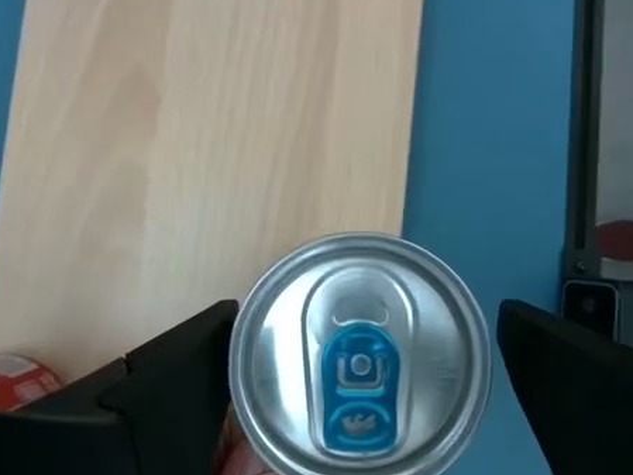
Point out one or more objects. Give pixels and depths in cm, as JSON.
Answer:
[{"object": "board", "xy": [212, 151], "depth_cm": 22.1}]

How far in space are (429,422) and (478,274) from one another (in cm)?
19.5

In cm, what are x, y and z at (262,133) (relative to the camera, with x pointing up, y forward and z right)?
(5.1, 22.3, -2.6)

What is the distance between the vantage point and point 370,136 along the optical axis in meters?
0.22

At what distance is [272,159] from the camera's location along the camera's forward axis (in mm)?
222

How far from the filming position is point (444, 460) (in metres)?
0.09

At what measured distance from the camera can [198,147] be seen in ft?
0.72

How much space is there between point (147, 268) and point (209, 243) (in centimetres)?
3.1

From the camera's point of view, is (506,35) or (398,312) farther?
(506,35)

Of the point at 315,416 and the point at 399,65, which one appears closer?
the point at 315,416

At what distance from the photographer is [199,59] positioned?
0.732 ft

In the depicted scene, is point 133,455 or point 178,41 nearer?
point 133,455

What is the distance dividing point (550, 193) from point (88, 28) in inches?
10.55

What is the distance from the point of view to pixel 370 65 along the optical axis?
0.742ft

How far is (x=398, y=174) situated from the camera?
0.734ft

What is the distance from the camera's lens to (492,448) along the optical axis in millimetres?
258

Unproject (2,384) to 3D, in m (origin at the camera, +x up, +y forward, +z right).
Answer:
(-0.056, 0.176, -0.120)
